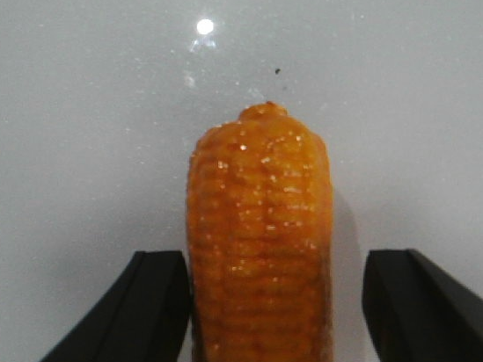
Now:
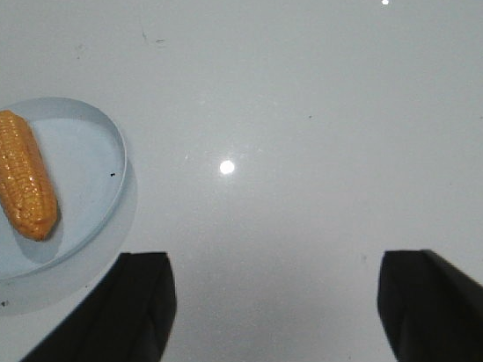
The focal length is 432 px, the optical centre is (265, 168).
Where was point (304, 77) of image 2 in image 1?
out of view
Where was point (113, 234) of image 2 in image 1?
out of view
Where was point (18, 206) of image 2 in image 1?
out of view
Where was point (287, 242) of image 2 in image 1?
out of view
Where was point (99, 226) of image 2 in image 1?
out of view
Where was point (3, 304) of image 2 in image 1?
out of view
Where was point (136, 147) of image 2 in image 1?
out of view
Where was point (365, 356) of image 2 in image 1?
out of view
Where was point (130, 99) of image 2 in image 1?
out of view
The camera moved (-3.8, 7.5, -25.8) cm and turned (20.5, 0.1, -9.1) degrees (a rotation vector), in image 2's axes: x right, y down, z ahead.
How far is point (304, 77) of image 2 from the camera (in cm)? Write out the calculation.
In image 1: out of view, so can't triangulate
Depth ≈ 45.8 cm
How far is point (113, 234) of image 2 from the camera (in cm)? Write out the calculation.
In image 1: out of view, so can't triangulate
Depth ≈ 37.2 cm
